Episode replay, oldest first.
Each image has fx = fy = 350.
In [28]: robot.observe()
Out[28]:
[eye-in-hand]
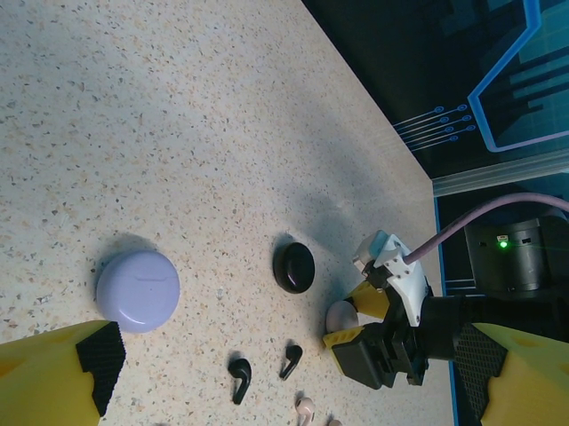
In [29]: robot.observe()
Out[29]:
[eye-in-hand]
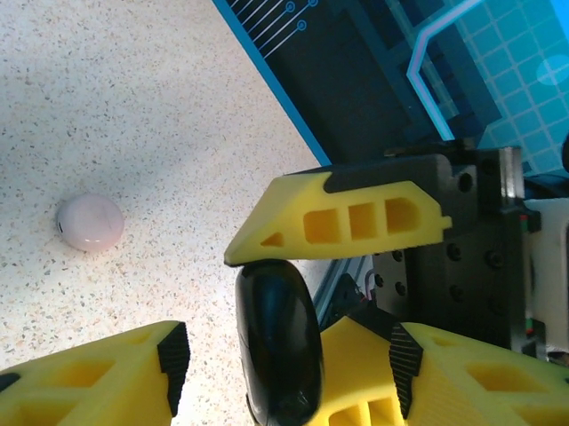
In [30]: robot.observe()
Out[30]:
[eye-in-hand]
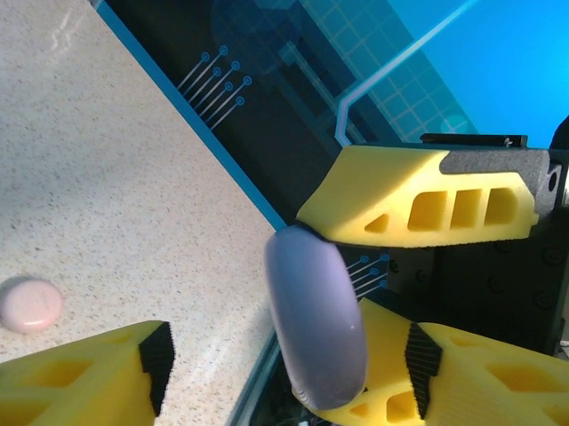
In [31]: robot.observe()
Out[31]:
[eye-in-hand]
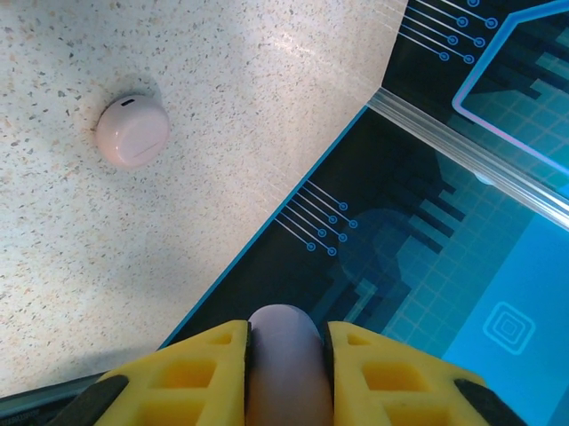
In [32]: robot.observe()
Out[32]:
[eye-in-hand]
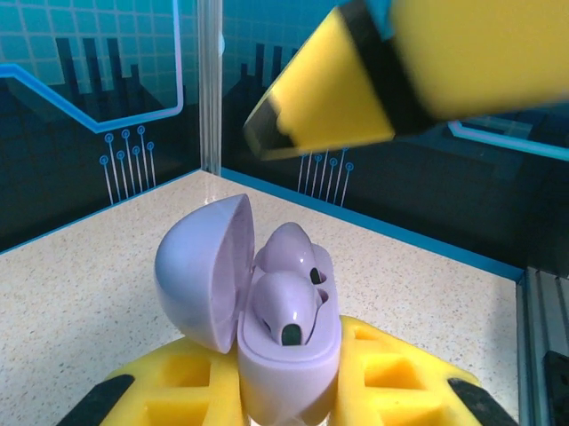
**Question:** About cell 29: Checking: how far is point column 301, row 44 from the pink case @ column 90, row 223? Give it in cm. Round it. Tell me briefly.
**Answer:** Approximately 52 centimeters.

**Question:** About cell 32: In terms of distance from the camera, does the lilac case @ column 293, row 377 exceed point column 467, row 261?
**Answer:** no

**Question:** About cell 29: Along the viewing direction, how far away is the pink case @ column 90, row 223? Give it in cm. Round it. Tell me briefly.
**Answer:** Roughly 27 centimeters.

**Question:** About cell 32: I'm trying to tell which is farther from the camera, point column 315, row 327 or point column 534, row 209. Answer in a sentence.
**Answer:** The farther one is point column 534, row 209.

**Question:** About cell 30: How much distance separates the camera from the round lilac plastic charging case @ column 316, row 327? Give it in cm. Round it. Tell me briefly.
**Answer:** Roughly 8 centimeters.

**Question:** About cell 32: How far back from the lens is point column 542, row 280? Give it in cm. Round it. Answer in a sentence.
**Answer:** I'd say 58 centimeters.

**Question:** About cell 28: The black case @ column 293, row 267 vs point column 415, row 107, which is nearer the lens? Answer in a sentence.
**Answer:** The nearer one is the black case @ column 293, row 267.

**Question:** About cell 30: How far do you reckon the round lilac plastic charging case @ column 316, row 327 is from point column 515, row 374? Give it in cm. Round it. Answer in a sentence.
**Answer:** I get 4 centimeters.

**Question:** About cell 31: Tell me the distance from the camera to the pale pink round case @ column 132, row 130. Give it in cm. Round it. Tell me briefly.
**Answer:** Depth: 21 centimeters.

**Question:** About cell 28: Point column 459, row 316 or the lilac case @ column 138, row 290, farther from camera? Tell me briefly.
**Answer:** Looks like point column 459, row 316.

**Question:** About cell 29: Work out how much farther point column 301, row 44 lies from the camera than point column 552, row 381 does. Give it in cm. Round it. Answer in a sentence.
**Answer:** Depth difference is 58 centimeters.

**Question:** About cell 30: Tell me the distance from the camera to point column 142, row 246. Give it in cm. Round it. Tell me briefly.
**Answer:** Approximately 46 centimeters.

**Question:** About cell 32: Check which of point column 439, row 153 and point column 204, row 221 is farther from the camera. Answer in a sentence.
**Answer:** That would be point column 439, row 153.

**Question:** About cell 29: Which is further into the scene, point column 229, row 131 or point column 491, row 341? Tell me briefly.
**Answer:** Looks like point column 229, row 131.

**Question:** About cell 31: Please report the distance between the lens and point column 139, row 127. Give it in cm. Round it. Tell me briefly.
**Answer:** 21 centimeters.

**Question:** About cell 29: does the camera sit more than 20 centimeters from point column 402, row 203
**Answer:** no

